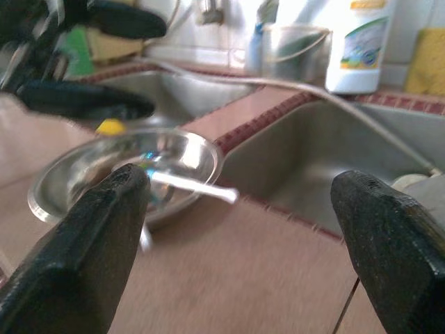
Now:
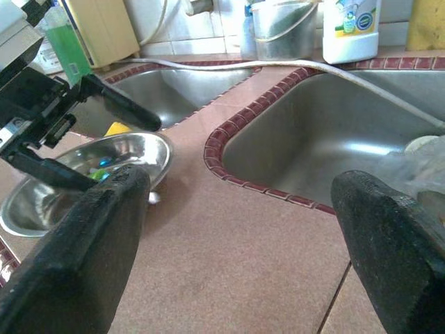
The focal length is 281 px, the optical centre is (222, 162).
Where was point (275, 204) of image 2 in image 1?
[277, 223]
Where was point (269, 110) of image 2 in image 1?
[270, 128]
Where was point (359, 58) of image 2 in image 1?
[359, 92]
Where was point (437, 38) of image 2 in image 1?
[431, 85]
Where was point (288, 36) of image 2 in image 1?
[295, 59]
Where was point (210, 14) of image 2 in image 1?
[219, 26]
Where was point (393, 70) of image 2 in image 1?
[390, 108]
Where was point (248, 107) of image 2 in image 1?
[250, 122]
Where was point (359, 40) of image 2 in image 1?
[362, 74]
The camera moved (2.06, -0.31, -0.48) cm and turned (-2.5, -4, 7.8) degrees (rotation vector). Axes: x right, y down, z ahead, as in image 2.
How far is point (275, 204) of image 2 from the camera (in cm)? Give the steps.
Match in image 1: (277, 223)
Lens distortion: small
With the camera's turn undone = (277, 223) rotated by (2.5, 4, -7.8) degrees = (304, 202)
Disparity in x = 304 - 275 = 29 px
Pixels from centre = 304 - 222 = 82 px
Depth = (focal length × move right - pixels from centre × move ahead) / disparity = (281 × 2.06 - 82 × (-0.48)) / 29 = (578.86 - (-39.36)) / 29 = 618.22 / 29 = 21.3 cm
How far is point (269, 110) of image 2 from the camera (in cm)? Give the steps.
Match in image 1: (270, 128)
Lens distortion: small
With the camera's turn undone = (270, 128) rotated by (2.5, 4, -7.8) degrees = (285, 107)
Disparity in x = 285 - 269 = 16 px
Pixels from centre = 285 - 222 = 63 px
Depth = (focal length × move right - pixels from centre × move ahead) / disparity = (281 × 2.06 - 63 × (-0.48)) / 16 = (578.86 - (-30.24)) / 16 = 609.1 / 16 = 38.1 cm
